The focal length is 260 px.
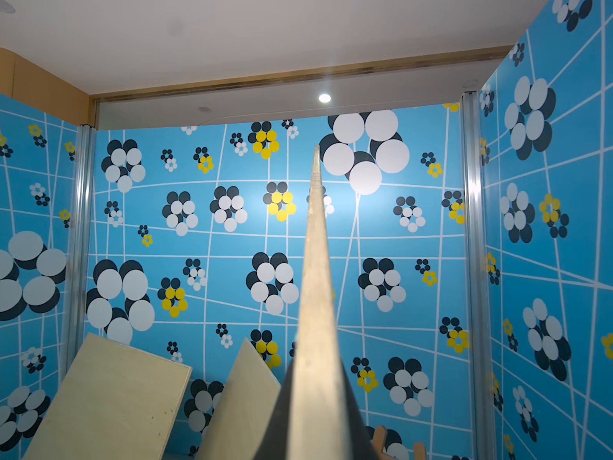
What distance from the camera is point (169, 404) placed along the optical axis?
51.5 cm

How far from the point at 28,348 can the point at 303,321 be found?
41.07 inches

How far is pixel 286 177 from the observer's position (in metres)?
0.757

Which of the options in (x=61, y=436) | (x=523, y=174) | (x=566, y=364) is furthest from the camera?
(x=61, y=436)

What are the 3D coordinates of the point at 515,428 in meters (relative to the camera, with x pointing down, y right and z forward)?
(0.369, 0.414, 0.521)

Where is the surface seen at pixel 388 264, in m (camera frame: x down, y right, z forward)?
(0.086, 0.223, 0.702)

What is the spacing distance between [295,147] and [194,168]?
1.085 ft

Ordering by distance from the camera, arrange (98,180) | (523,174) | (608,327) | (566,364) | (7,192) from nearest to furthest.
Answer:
(608,327) → (566,364) → (523,174) → (7,192) → (98,180)

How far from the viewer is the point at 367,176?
71.9 centimetres

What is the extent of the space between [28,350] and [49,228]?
323 millimetres

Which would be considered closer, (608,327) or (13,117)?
(608,327)

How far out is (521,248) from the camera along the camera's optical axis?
0.488m

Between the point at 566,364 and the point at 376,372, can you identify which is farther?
the point at 376,372

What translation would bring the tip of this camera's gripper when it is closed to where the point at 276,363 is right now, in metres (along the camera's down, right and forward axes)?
(0.304, -0.085, 0.637)

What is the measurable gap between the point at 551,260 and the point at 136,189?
104.4cm

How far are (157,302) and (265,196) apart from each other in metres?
0.459

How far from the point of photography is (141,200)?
822 mm

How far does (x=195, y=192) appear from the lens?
0.797 m

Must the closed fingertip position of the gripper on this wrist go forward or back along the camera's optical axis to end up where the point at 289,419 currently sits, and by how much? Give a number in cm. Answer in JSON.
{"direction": "back", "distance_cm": 3.1}

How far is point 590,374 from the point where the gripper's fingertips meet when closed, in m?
0.478

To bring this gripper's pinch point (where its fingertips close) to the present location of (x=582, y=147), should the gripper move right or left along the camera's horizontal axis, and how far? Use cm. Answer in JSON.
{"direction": "right", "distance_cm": 37.6}

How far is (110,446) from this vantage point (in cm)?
51.6

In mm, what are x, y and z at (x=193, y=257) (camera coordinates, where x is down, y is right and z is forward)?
(79, -345, 785)

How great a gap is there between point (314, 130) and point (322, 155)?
0.074m

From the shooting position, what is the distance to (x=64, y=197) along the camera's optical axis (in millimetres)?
798

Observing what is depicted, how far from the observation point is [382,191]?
2.332 feet
